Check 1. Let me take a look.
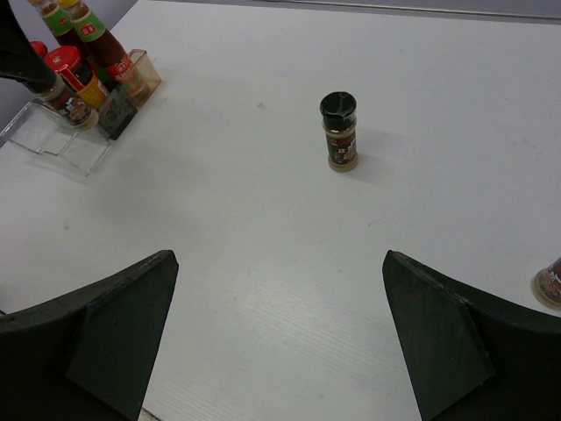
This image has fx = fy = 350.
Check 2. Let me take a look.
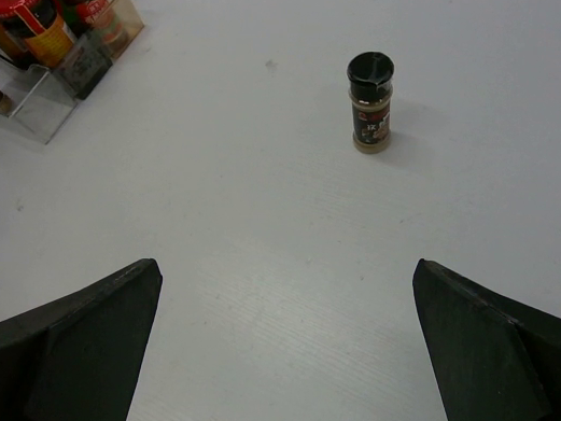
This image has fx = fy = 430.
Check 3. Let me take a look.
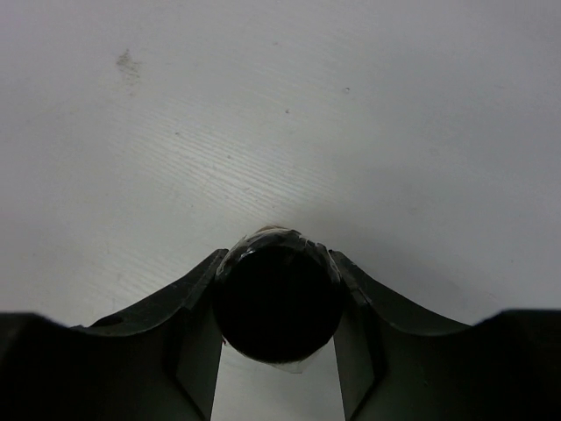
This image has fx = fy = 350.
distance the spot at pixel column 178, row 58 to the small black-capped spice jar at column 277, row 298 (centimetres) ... 18.1
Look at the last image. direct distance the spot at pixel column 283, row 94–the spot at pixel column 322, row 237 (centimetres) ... 9.2
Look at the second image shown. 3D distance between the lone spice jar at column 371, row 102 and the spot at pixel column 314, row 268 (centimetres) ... 16.1
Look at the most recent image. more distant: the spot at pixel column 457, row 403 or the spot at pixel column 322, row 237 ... spot at pixel column 322, row 237
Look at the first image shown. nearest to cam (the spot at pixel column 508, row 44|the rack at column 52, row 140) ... spot at pixel column 508, row 44
